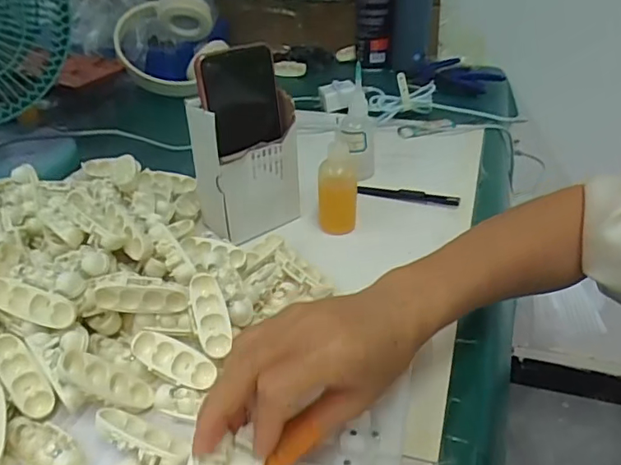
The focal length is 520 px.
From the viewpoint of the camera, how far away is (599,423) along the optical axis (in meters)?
1.274

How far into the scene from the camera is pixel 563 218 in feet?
1.238

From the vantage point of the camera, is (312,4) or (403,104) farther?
(312,4)

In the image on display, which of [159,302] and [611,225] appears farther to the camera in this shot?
[159,302]

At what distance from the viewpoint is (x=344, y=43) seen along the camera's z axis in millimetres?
1077

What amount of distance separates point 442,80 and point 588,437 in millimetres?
943

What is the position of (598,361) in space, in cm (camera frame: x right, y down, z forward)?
(69.5, 31.1, 125.1)

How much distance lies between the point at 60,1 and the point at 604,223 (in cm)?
55.2

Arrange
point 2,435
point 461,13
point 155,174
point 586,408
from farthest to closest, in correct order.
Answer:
1. point 586,408
2. point 461,13
3. point 155,174
4. point 2,435

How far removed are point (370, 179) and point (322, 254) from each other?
12.1 centimetres

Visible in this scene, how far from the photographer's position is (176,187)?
22.10 inches

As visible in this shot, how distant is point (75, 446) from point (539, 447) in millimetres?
1193

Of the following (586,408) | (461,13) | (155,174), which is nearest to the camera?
(155,174)

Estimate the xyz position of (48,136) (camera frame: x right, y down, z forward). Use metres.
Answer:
(-0.345, -0.126, 0.688)

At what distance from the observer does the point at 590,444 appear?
1235mm

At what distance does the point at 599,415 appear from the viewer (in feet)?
4.247

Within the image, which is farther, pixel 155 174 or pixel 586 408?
pixel 586 408

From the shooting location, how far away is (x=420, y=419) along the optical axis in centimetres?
33.1

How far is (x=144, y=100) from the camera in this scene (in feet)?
2.771

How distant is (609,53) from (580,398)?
0.836 m

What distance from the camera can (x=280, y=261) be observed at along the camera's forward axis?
1.461ft

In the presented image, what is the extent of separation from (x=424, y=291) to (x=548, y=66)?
0.923 metres

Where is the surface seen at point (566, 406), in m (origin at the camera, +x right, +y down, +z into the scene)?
(0.643, 0.437, 1.304)
